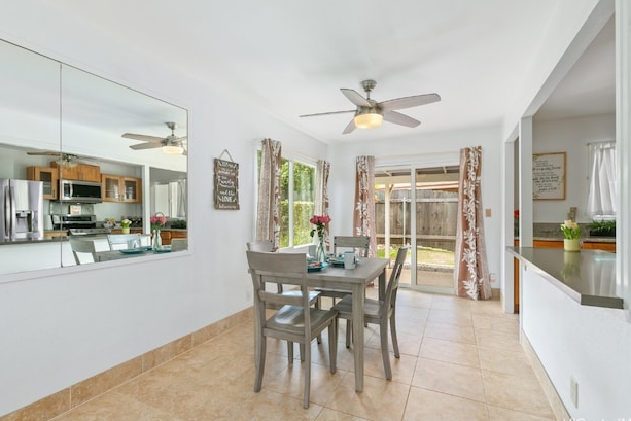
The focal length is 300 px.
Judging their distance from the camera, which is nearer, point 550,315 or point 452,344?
point 550,315

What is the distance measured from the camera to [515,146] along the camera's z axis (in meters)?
4.03

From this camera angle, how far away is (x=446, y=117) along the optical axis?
389 centimetres

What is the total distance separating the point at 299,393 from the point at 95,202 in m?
1.92

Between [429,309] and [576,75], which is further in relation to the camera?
[429,309]

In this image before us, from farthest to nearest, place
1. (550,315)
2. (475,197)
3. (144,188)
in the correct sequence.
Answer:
1. (475,197)
2. (144,188)
3. (550,315)

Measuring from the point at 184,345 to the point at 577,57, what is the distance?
349cm

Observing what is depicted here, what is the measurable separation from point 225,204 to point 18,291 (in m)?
1.68

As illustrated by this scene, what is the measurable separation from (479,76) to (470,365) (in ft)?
8.12

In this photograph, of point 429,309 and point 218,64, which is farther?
point 429,309

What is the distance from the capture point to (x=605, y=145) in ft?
12.0

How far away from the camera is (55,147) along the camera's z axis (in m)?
1.89

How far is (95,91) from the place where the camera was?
2089 millimetres

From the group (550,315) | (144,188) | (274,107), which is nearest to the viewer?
(550,315)

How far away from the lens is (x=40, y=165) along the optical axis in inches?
71.5

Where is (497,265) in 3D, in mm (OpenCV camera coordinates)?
(2574, 769, 4273)

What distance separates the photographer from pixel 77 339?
1.96m

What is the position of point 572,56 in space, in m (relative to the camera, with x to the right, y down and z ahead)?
(1.45, -0.87, 1.69)

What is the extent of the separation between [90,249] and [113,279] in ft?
0.87

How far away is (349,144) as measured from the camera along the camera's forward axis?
5.27 metres

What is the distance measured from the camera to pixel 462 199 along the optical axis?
4.33 m

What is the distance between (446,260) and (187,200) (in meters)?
3.87

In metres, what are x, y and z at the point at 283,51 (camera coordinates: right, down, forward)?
(-0.24, -1.21, 2.31)
